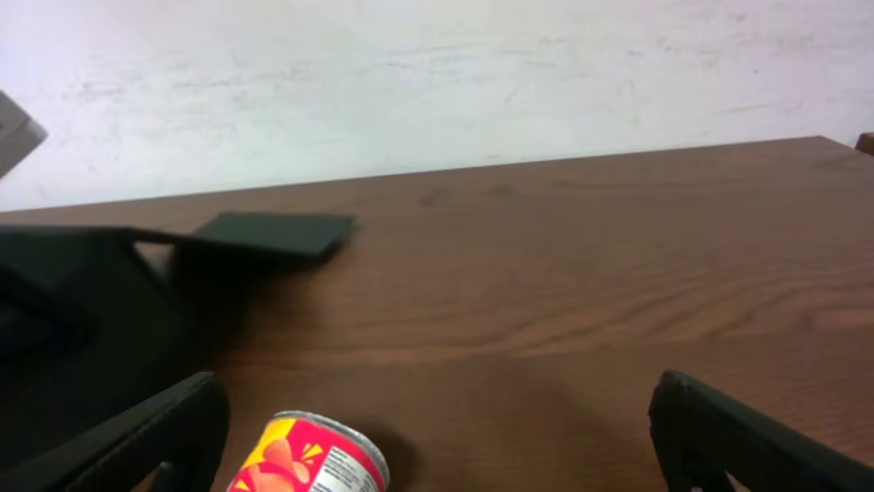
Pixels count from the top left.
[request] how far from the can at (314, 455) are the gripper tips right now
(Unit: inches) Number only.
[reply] 4.8
